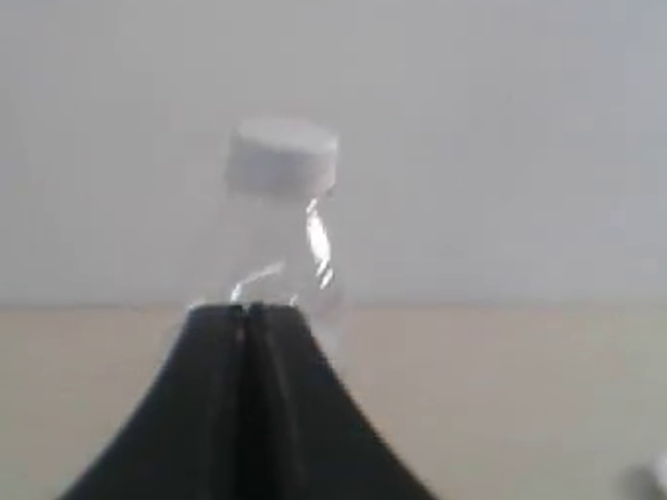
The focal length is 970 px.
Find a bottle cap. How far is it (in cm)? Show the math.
Position in the image: (280, 158)
Opposite edges: (231, 153), (335, 162)
Size in the image = √((335 − 231)² + (162 − 153)²) = 104 px
Real size ≈ 3.4 cm
Depth = focal length × real size / size in the image = 970 × 3.4 / 104 = 31.7 cm
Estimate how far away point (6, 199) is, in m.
0.672
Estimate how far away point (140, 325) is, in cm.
67.7
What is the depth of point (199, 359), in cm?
10.0
